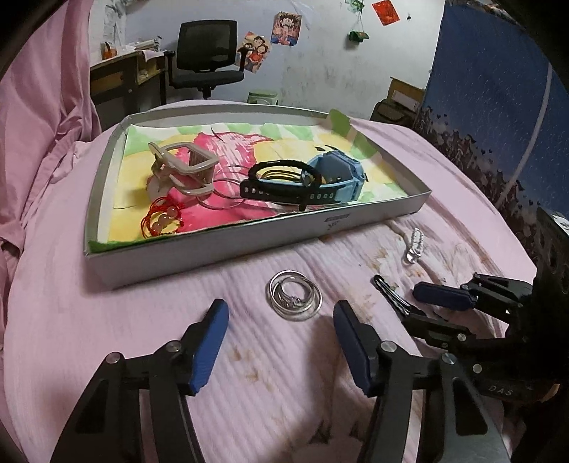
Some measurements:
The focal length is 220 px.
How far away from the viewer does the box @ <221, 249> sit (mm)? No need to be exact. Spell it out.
One hundred twenty-four millimetres

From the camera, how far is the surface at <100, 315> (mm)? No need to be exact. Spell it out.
Eighty-nine millimetres

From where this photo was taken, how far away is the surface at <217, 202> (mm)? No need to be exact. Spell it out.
One hundred seventy millimetres

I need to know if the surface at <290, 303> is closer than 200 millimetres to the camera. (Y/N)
Y

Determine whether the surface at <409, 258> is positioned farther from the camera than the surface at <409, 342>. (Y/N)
Y

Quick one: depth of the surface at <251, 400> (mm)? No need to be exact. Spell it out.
Seventy-eight millimetres

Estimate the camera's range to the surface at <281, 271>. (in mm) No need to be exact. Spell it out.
One hundred thirty-eight millimetres

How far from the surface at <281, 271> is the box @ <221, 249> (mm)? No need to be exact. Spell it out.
Forty-one millimetres

